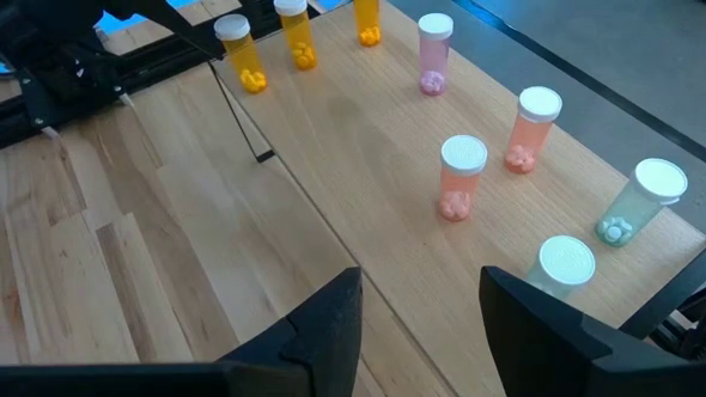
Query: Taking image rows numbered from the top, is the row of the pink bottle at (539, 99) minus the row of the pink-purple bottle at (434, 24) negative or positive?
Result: positive
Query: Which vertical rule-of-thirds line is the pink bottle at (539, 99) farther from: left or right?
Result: left
